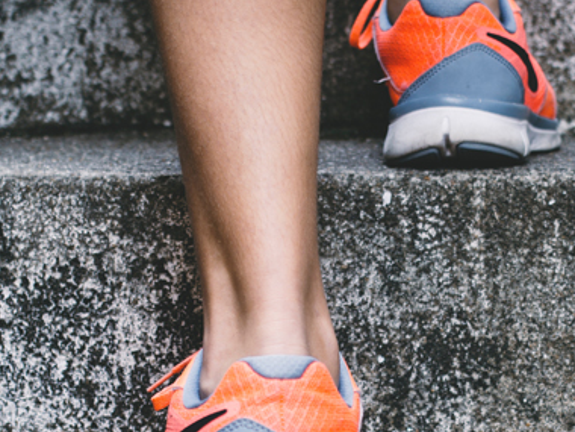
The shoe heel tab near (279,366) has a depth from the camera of 16 in.
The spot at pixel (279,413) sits 16 in from the camera.
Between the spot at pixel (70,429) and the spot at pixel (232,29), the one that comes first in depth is the spot at pixel (232,29).
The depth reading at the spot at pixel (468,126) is 21 in.
